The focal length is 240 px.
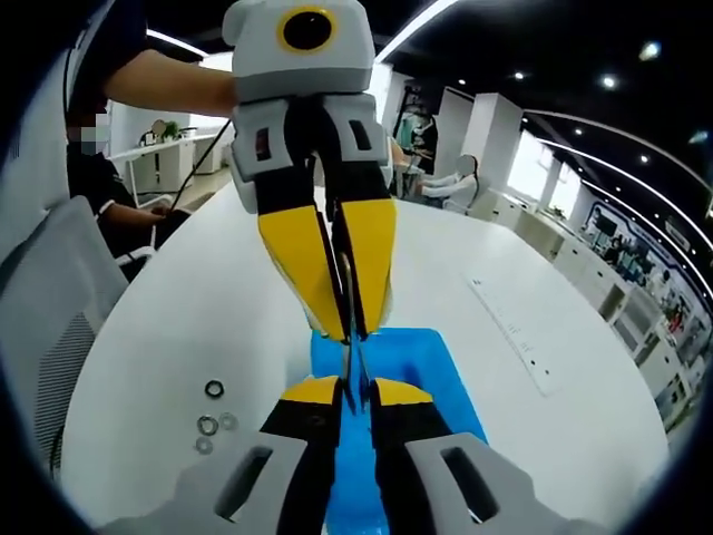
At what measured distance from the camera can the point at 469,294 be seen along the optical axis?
0.39 meters

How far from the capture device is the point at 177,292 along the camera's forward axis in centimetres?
24.0

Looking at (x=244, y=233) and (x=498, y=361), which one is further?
(x=244, y=233)

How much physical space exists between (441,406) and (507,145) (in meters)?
4.69

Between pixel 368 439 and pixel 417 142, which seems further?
pixel 417 142

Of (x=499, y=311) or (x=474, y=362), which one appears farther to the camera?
(x=499, y=311)

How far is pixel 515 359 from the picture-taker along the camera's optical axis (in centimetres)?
27.0

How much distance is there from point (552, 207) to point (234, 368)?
241.83 inches

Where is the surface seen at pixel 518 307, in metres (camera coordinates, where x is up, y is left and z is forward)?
(-0.068, -0.318, 0.388)

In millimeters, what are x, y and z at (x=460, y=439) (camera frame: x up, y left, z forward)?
(-50, -31, 53)

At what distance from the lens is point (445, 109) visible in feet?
11.59

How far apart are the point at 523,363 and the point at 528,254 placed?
0.63m

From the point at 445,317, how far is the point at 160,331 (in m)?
0.37

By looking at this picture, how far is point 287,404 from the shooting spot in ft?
0.25

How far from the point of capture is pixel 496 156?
3.32 metres

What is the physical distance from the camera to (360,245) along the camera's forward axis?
0.08 meters

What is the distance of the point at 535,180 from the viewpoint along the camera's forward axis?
3827 millimetres

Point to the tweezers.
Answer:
(348,366)
